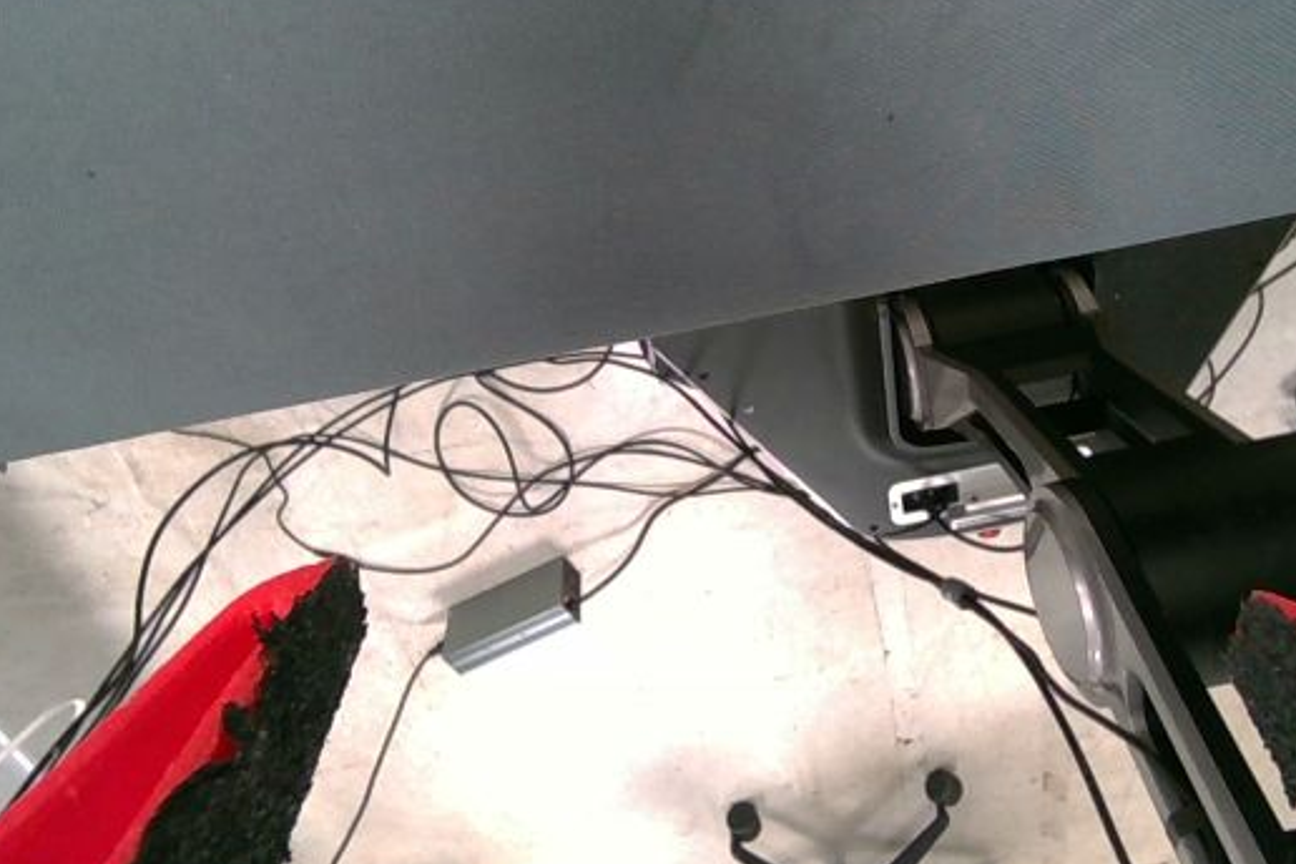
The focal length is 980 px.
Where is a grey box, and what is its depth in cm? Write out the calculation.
Pixel: (523, 609)
Edges: (446, 642), (577, 585)
Span in pixels = √((577 − 446)² + (642 − 585)²) = 143 px
Physical span ≈ 22.0 cm
Depth = focal length × physical span / span in pixels = 980 × 22.0 / 143 = 150.8 cm
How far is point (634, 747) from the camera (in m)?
1.680
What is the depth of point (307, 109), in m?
0.189
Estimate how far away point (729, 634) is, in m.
1.547
